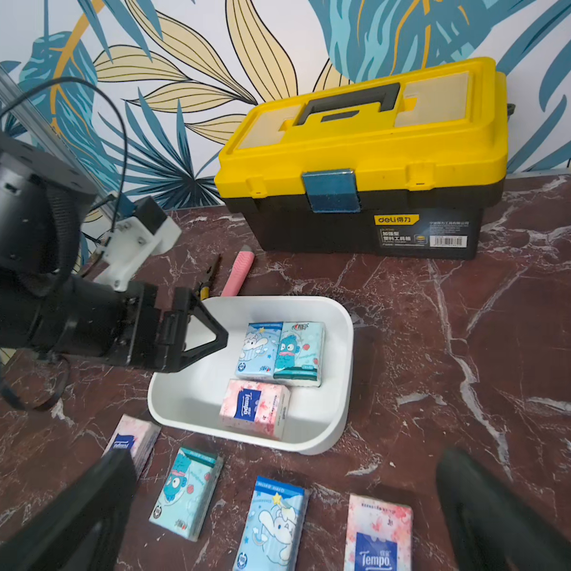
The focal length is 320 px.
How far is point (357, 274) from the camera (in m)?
0.476
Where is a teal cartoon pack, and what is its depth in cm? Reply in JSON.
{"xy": [182, 506], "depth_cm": 33.7}
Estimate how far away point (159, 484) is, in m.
0.389
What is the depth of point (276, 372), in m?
0.387
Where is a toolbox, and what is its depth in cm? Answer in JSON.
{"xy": [372, 165], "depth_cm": 35.8}
